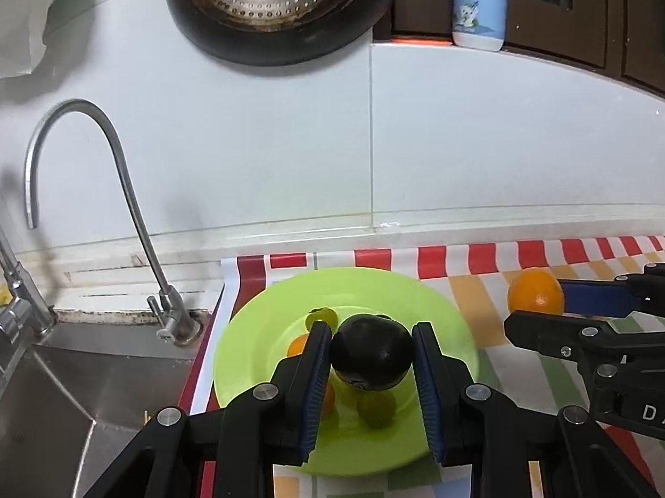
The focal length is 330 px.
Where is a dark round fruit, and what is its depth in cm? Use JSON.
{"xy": [370, 348], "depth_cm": 10.4}
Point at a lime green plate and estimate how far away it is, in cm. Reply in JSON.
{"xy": [257, 337], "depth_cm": 27.3}
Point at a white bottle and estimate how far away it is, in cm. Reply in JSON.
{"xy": [479, 10], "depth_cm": 25.7}
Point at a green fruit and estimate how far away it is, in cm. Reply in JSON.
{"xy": [376, 406], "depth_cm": 20.4}
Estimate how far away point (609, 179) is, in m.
0.377
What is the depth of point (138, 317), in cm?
31.3
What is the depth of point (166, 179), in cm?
30.6
